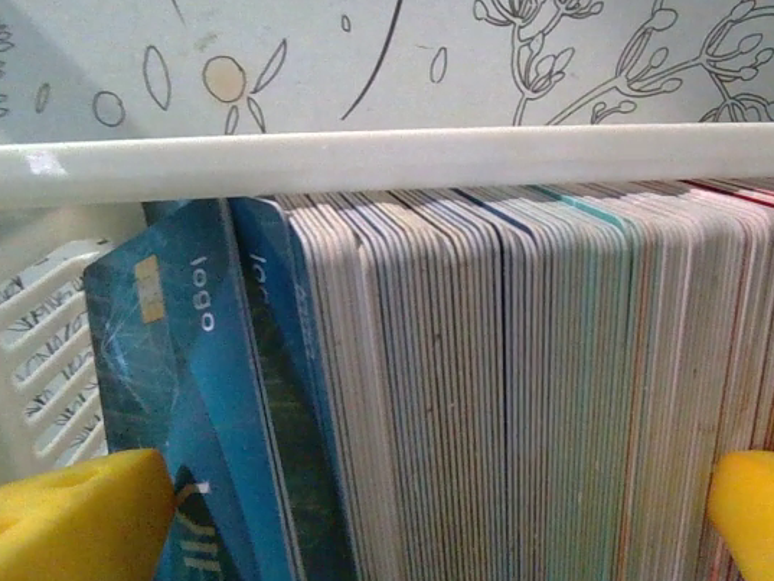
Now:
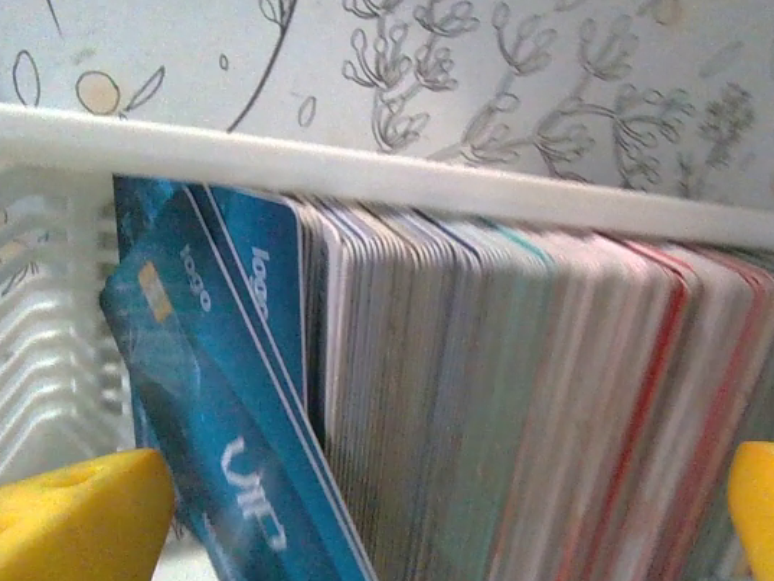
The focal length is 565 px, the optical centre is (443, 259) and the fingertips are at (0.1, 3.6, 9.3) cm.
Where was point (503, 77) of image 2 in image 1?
out of view
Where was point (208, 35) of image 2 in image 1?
out of view
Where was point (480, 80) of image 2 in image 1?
out of view
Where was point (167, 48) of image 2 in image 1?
[287, 17]
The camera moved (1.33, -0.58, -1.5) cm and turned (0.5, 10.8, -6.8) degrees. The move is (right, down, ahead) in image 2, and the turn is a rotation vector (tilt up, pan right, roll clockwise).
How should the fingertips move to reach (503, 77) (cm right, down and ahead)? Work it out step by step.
In image 1: out of view, so can't triangulate
Depth by eye ≈ 13.6 cm
Right of the camera = (x − centre x) × depth ÷ focal length = (503 − 443) × 13.6 ÷ 565 = 1.4 cm
Down from the camera = (y − centre y) × depth ÷ focal length = (77 − 259) × 13.6 ÷ 565 = -4.4 cm
Offset = (right, down, depth) − fingertips = (1.4, -4.4, 13.6) − (0.1, 3.6, 9.3) = (1.3, -8.0, 4.3) cm
Would the fingertips close on that exact spot? no
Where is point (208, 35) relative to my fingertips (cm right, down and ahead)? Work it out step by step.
In image 1: out of view, so can't triangulate
Depth by eye ≈ 11.5 cm
Right of the camera = (x − centre x) × depth ÷ focal length = (208 − 443) × 11.5 ÷ 565 = -4.8 cm
Down from the camera = (y − centre y) × depth ÷ focal length = (35 − 259) × 11.5 ÷ 565 = -4.6 cm
Offset = (right, down, depth) − fingertips = (-4.8, -4.6, 11.5) − (0.1, 3.6, 9.3) = (-4.9, -8.2, 2.2) cm
Would the fingertips close on that exact spot? no
